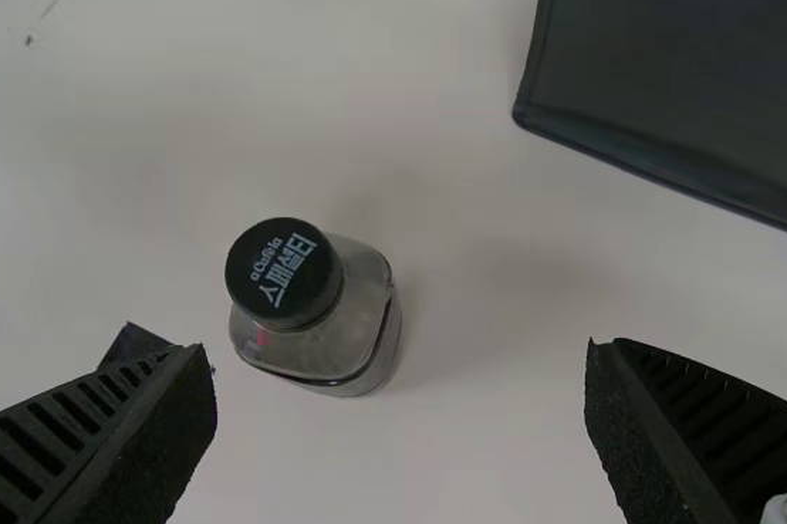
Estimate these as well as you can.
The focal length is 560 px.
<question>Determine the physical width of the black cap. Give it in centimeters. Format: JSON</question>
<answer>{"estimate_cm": 4.1}</answer>
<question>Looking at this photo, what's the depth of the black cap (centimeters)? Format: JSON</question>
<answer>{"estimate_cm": 19.5}</answer>
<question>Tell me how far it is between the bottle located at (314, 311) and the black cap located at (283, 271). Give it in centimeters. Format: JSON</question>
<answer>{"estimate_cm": 1.7}</answer>
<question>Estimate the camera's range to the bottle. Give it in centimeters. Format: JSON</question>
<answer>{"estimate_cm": 19.7}</answer>
